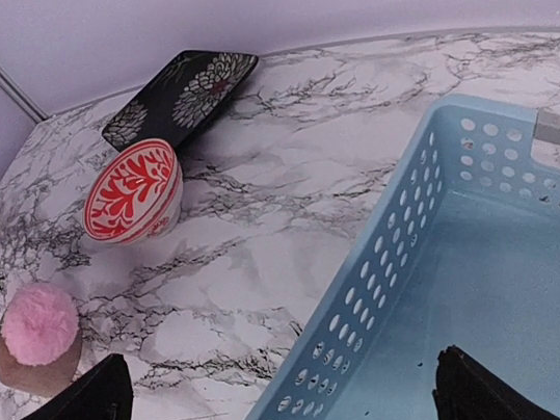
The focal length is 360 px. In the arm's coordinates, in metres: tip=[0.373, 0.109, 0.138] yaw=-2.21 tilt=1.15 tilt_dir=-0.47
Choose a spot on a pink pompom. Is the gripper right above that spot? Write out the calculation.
Pink pompom: at (38, 326)
Going straight down, the gripper lands at: (360, 405)
Offset right in the picture ~ -0.191 m
Offset up in the picture ~ 0.035 m
Picture right, in the arm's axes = (cos(yaw), sin(yaw)) = (cos(-2.21), sin(-2.21)) = (-0.597, -0.803)
Picture up, in the arm's axes = (-sin(yaw), cos(yaw)) = (0.803, -0.597)
Move = offset right * picture right + offset up * picture up = -0.191 * (-0.597, -0.803) + 0.035 * (0.803, -0.597) = (0.142, 0.132) m
New position = tip + move = (0.373, 0.109) + (0.142, 0.132) = (0.515, 0.241) m
Length of the move = sqrt(0.142**2 + 0.132**2) = 0.194 m
Lined up (within 0.02 m)? 0.194 >= 0.02, so no
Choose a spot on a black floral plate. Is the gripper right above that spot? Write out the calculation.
Black floral plate: at (191, 89)
Going straight down, the gripper lands at: (360, 405)
Offset right in the picture ~ -0.176 m
Offset up in the picture ~ 0.390 m
Picture right, in the arm's axes = (cos(yaw), sin(yaw)) = (cos(-2.21), sin(-2.21)) = (-0.597, -0.803)
Picture up, in the arm's axes = (-sin(yaw), cos(yaw)) = (0.803, -0.597)
Move = offset right * picture right + offset up * picture up = -0.176 * (-0.597, -0.803) + 0.390 * (0.803, -0.597) = (0.418, -0.092) m
New position = tip + move = (0.373, 0.109) + (0.418, -0.092) = (0.791, 0.017) m
Length of the move = sqrt(0.418**2 + (-0.092)**2) = 0.428 m
Lined up (within 0.02 m)? 0.428 >= 0.02, so no
